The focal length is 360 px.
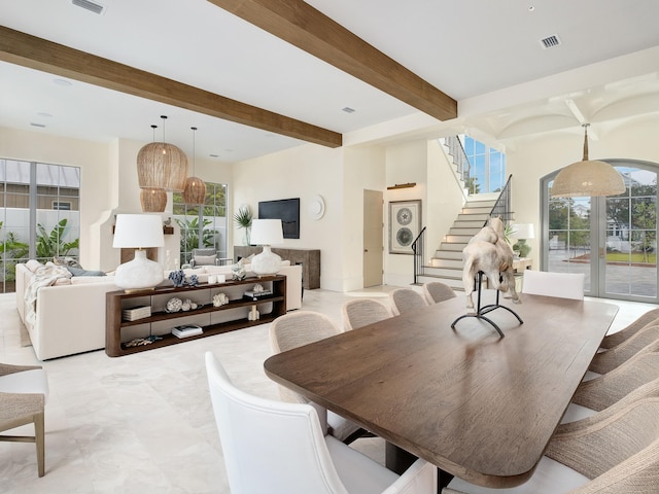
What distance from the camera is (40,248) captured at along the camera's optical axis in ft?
23.5

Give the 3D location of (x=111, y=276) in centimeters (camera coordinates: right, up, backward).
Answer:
(-244, -33, -402)

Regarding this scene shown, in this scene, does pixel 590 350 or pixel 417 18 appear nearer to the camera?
pixel 590 350

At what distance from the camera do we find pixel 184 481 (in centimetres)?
174

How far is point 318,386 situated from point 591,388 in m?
1.22

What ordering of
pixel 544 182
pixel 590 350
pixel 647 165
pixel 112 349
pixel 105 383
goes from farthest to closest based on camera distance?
pixel 544 182
pixel 647 165
pixel 112 349
pixel 105 383
pixel 590 350

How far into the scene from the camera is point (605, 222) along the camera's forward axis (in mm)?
6695

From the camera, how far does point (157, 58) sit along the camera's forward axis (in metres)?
3.97

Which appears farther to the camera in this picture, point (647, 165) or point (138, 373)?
point (647, 165)

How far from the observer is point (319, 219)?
25.2ft

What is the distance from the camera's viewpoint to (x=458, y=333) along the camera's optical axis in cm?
182

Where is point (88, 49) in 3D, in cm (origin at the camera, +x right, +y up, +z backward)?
(-255, 209, -380)

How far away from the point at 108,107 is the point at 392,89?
14.6 ft

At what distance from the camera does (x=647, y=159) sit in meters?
6.29

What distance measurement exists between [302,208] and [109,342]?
5169 mm

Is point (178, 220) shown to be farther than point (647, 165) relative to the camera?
Yes

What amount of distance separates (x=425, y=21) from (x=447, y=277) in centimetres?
462

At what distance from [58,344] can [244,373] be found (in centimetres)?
182

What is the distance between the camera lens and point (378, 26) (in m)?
3.38

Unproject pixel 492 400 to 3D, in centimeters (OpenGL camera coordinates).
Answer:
(50, -47, -109)

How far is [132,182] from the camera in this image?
7.55 metres

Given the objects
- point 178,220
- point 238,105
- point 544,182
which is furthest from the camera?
point 178,220

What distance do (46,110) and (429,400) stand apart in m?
7.29
